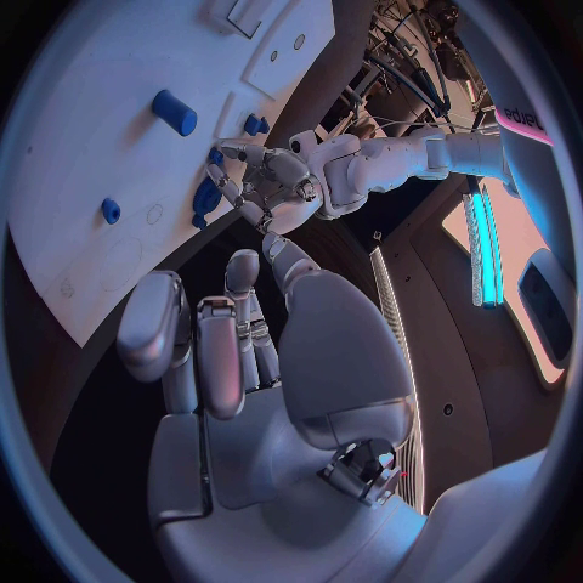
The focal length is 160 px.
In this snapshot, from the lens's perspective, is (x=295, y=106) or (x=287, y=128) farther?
(x=287, y=128)

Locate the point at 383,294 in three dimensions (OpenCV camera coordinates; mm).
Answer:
(1553, 53, 2372)

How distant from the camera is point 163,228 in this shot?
7.37 inches

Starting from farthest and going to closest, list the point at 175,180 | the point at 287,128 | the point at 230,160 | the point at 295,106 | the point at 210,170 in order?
the point at 287,128
the point at 295,106
the point at 230,160
the point at 210,170
the point at 175,180

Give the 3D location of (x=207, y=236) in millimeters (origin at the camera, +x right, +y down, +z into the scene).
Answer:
(-200, -109, 375)

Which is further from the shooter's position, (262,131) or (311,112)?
(311,112)

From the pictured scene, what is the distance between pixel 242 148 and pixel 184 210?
116mm

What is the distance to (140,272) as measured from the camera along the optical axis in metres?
0.183

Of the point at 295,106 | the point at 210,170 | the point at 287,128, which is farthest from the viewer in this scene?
the point at 287,128

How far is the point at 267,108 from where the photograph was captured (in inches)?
8.08

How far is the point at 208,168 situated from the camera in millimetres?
191

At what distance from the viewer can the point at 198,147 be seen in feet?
0.507

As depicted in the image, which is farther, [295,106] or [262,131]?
[295,106]

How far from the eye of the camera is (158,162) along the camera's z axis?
11.5 cm

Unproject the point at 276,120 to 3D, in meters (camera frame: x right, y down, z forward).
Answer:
(-0.023, -0.295, 0.283)

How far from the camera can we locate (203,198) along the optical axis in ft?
0.730

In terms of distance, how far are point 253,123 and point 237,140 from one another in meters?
0.037

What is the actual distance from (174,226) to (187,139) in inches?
4.57

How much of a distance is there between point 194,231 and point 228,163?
0.121 meters

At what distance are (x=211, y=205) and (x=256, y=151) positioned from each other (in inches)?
4.42

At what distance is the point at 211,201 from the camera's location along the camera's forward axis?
0.237 metres

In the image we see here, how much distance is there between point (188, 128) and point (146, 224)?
0.423ft

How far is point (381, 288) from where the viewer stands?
2.452 metres
